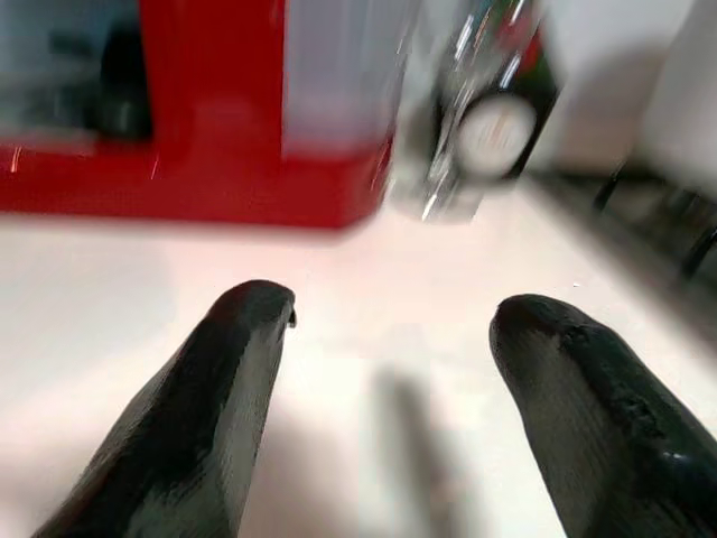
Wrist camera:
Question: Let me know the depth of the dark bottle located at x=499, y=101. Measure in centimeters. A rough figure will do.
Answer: 34

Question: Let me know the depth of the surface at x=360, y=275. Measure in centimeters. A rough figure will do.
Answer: 25

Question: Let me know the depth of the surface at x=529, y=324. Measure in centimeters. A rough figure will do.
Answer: 9

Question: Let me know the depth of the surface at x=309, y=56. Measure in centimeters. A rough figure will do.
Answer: 22

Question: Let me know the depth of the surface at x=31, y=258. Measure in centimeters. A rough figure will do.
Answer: 23

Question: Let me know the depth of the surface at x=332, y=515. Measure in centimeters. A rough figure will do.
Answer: 13

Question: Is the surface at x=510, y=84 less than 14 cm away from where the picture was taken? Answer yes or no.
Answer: No

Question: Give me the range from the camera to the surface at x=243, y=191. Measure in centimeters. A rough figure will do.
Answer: 25

